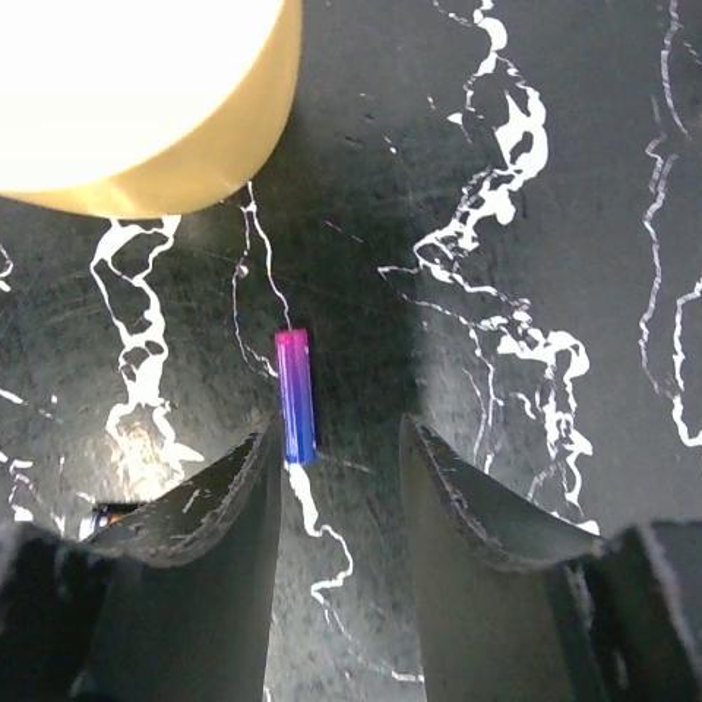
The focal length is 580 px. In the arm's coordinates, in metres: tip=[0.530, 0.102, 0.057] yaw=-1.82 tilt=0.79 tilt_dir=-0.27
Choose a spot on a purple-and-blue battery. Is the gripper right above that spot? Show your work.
Purple-and-blue battery: pixel (291, 342)
Spot straight below the gripper: (342, 406)
Gap right in the picture ≈ -0.016 m
Gap up in the picture ≈ 0.022 m
Picture right, in the arm's axes = (cos(yaw), sin(yaw)) = (cos(-1.82), sin(-1.82)) = (-0.247, -0.969)
Picture up, in the arm's axes = (-sin(yaw), cos(yaw)) = (0.969, -0.247)
Move = gap right × picture right + gap up × picture up = -0.016 × (-0.247, -0.969) + 0.022 × (0.969, -0.247) = (0.025, 0.010) m
New position = tip + move = (0.530, 0.102) + (0.025, 0.010) = (0.555, 0.112) m
Distance to move = √(0.025² + 0.010²) = 0.027 m
Lined up (within 0.02 m)? 0.027 ≥ 0.02, so no
